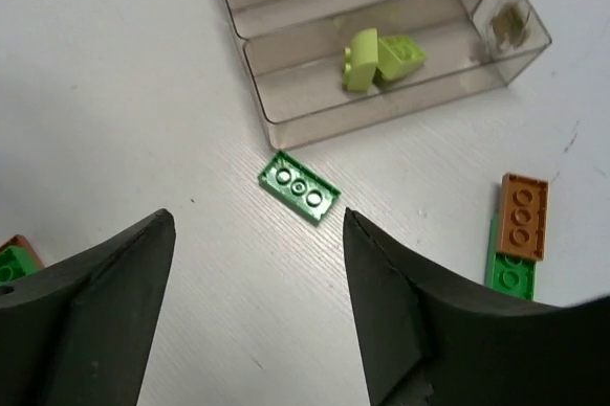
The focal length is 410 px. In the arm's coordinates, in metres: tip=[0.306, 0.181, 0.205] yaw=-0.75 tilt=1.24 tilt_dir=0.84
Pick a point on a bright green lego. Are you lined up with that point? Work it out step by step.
Bright green lego: pixel (15, 263)
Spot straight below the gripper: (276, 277)
Error right in the image ≈ -0.203 m
Error up in the image ≈ 0.006 m
Image right, in the arm's axes = (cos(yaw), sin(yaw)) = (cos(-0.75), sin(-0.75)) = (0.732, -0.682)
Image up, in the arm's axes = (-sin(yaw), cos(yaw)) = (0.682, 0.732)
Move = error right × image right + error up × image up = -0.203 × (0.732, -0.682) + 0.006 × (0.682, 0.732) = (-0.145, 0.143) m
New position = tip + move = (0.306, 0.181) + (-0.145, 0.143) = (0.161, 0.324) m
Distance to move = √((-0.145)² + 0.143²) = 0.204 m
Lined up (within 0.02 m)? 0.204 ≥ 0.02, so no
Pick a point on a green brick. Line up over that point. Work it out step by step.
Green brick: pixel (285, 178)
Spot straight below the gripper: (276, 277)
Error right in the image ≈ 0.007 m
Error up in the image ≈ 0.082 m
Image right, in the arm's axes = (cos(yaw), sin(yaw)) = (cos(-0.75), sin(-0.75)) = (0.732, -0.682)
Image up, in the arm's axes = (-sin(yaw), cos(yaw)) = (0.682, 0.732)
Move = error right × image right + error up × image up = 0.007 × (0.732, -0.682) + 0.082 × (0.682, 0.732) = (0.061, 0.055) m
New position = tip + move = (0.306, 0.181) + (0.061, 0.055) = (0.367, 0.236) m
Distance to move = √(0.061² + 0.055²) = 0.082 m
Already lined up (within 0.02 m)? 0.082 ≥ 0.02, so no
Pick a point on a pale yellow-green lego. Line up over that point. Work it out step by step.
Pale yellow-green lego: pixel (362, 55)
Spot straight below the gripper: (276, 277)
Error right in the image ≈ 0.070 m
Error up in the image ≈ 0.172 m
Image right, in the arm's axes = (cos(yaw), sin(yaw)) = (cos(-0.75), sin(-0.75)) = (0.732, -0.682)
Image up, in the arm's axes = (-sin(yaw), cos(yaw)) = (0.682, 0.732)
Move = error right × image right + error up × image up = 0.070 × (0.732, -0.682) + 0.172 × (0.682, 0.732) = (0.169, 0.078) m
New position = tip + move = (0.306, 0.181) + (0.169, 0.078) = (0.475, 0.259) m
Distance to move = √(0.169² + 0.078²) = 0.186 m
Already lined up (within 0.02 m)? 0.186 ≥ 0.02, so no
